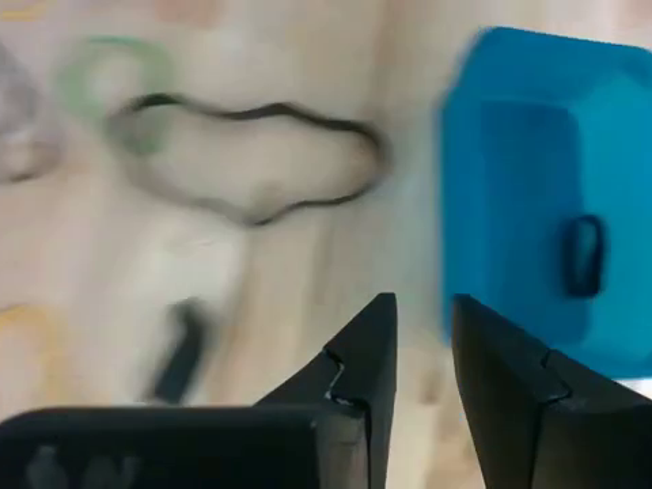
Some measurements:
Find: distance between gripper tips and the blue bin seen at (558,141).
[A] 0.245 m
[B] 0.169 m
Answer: A
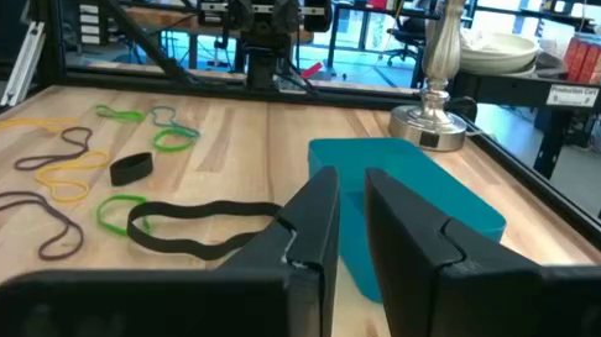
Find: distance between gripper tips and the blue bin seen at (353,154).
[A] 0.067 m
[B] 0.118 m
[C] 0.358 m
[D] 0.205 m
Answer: C
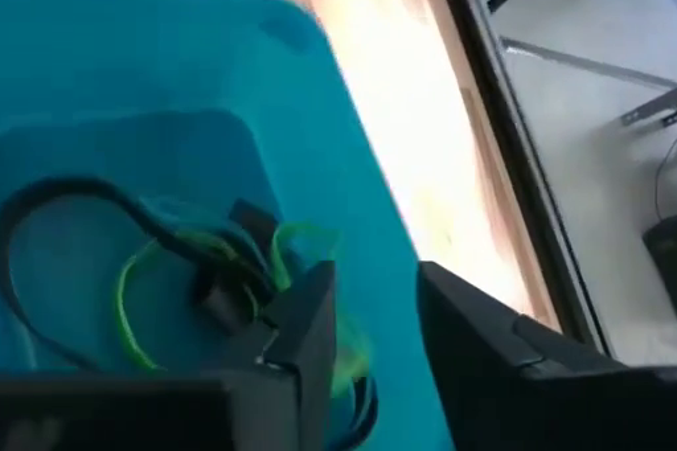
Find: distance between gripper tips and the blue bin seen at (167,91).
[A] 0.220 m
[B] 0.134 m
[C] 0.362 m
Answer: B
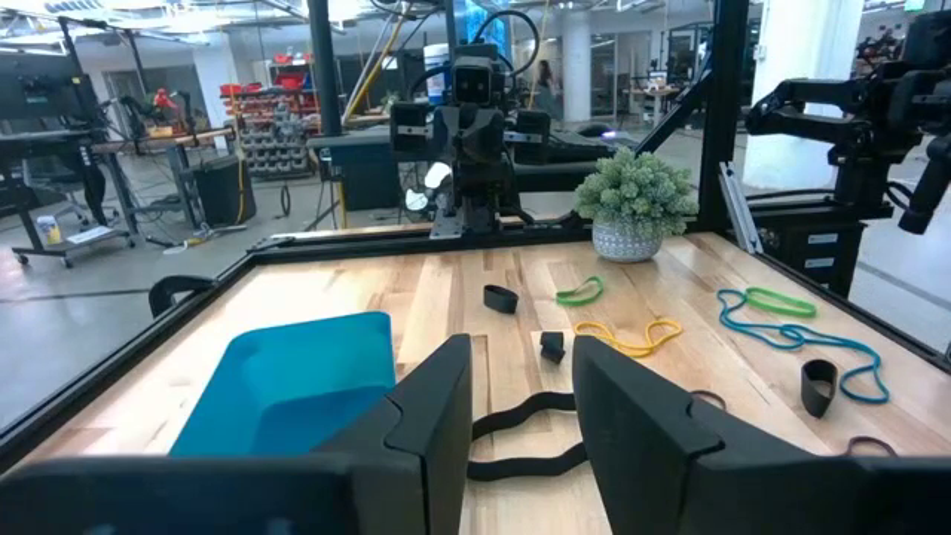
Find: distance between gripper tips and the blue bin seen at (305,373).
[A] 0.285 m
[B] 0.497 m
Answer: A
